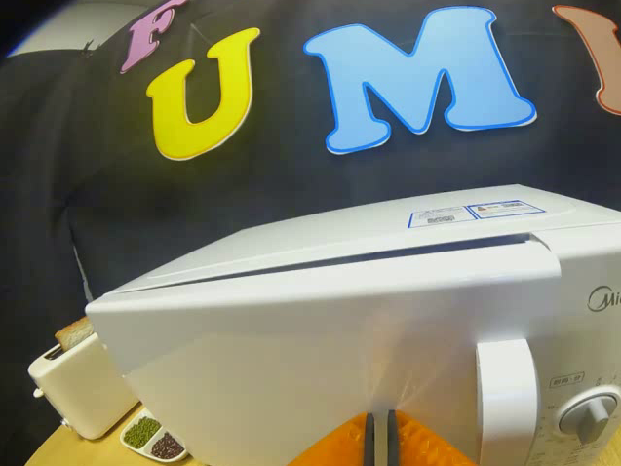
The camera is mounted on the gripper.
Find the real distance, not the image one, between the point at (x=302, y=322) and the white microwave at (x=607, y=267). Tell me briefly. Answer: About 12.3 centimeters, straight-line.
Work out whether the point at (x=537, y=455) or the vertical white door handle at (x=507, y=408) is the more distant one. Tell me briefly. Answer: I'd go with the point at (x=537, y=455).
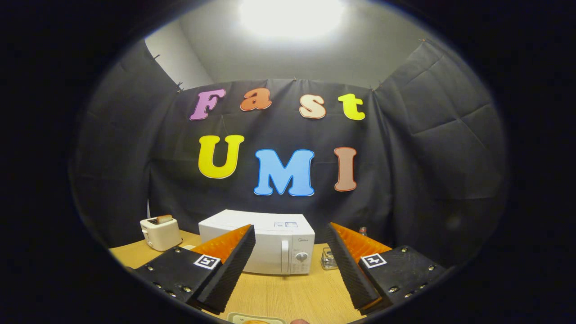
Find the real distance, not the image one, between the microwave at (x=265, y=243) and the point at (x=196, y=100). Tell me briefly. Answer: About 119.0 centimeters, straight-line.
Work out whether the microwave at (x=265, y=243) or the point at (x=402, y=204) is the more distant one. Tell me briefly. Answer: I'd go with the point at (x=402, y=204).
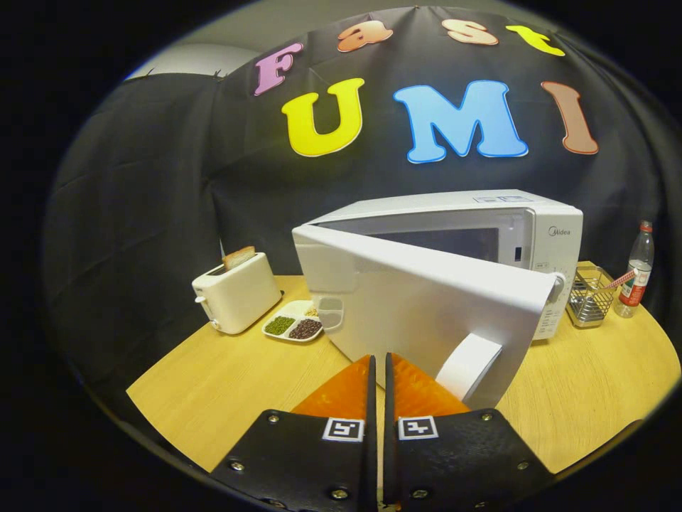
Find the real distance, not the image one, between the toaster at (x=236, y=291) and the handle at (x=467, y=366). Tell me briefly. Answer: About 51.5 centimeters, straight-line.
Work out whether the table at (x=226, y=377) or the divided plate at (x=293, y=323) is the more distant one. Tell me briefly. Answer: I'd go with the divided plate.
